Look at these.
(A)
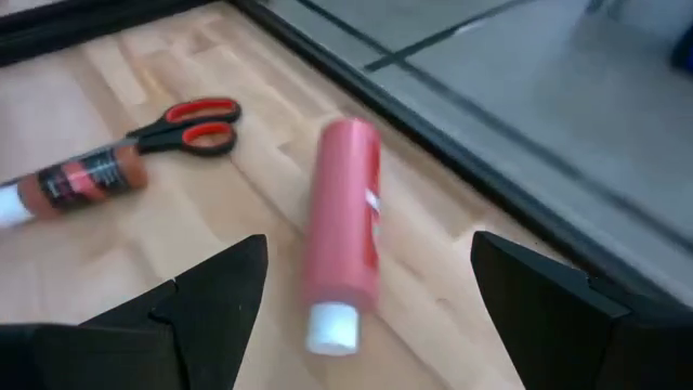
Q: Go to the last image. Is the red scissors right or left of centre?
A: Left.
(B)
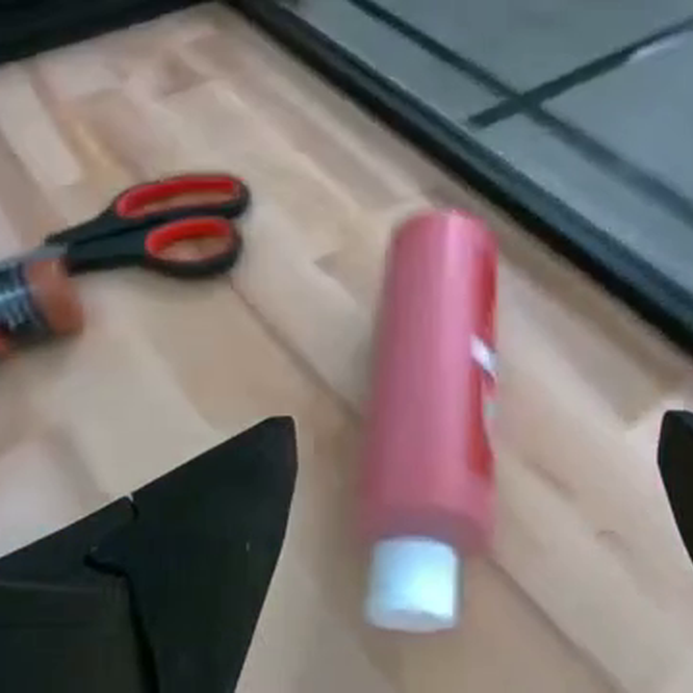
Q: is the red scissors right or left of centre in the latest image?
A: Left.
